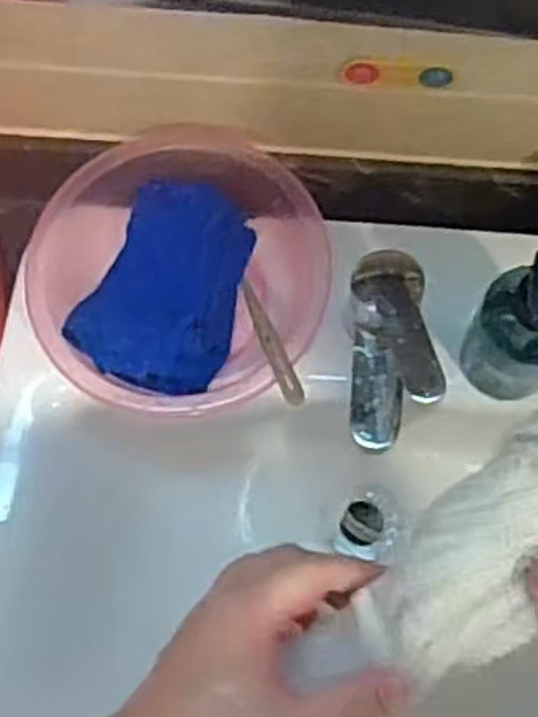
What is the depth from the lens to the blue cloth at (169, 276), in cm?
65.5
